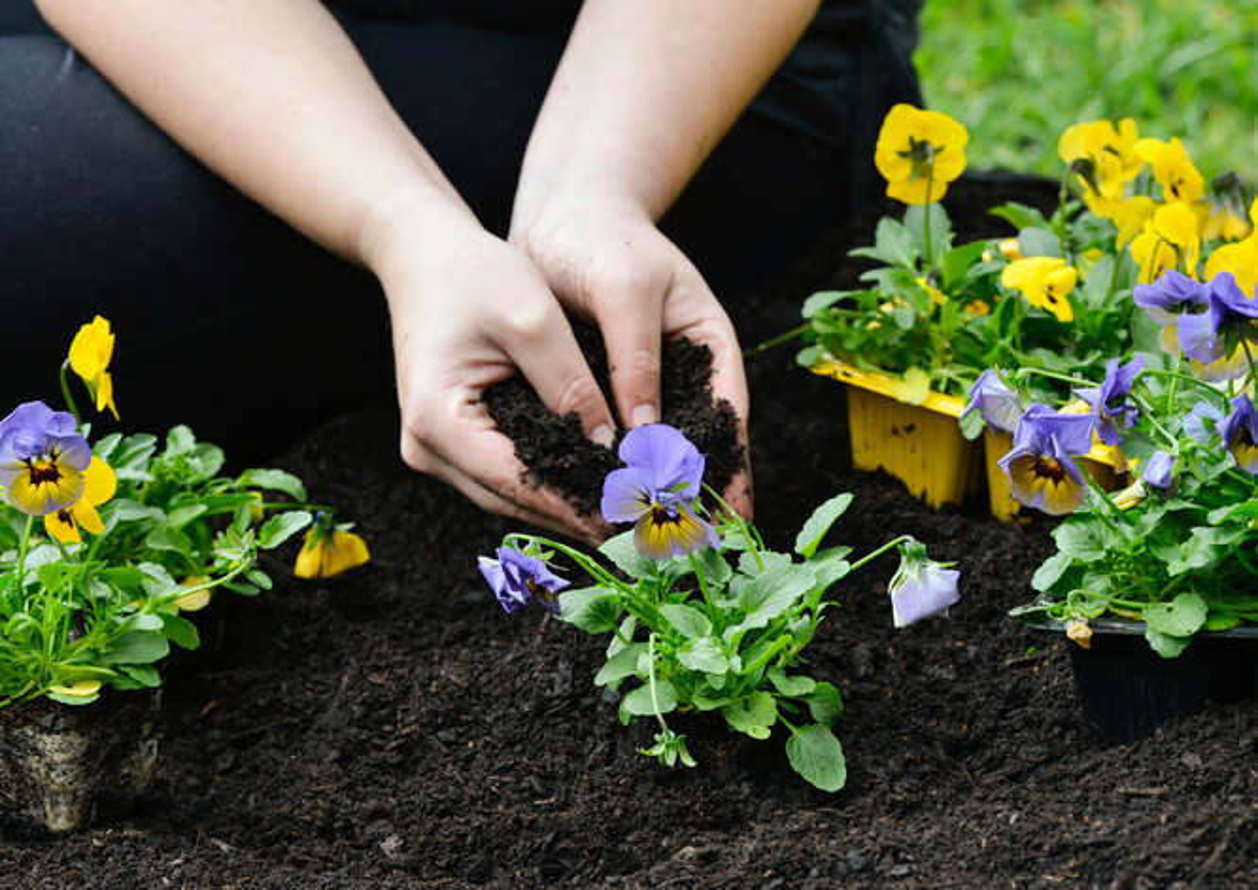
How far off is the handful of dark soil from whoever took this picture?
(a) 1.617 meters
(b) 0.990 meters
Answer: b
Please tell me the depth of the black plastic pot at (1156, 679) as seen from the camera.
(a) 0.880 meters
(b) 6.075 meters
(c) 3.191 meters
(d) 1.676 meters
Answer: a
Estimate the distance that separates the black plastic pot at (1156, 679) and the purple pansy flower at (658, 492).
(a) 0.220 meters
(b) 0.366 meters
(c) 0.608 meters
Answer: a
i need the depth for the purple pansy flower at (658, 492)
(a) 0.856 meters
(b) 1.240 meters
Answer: a
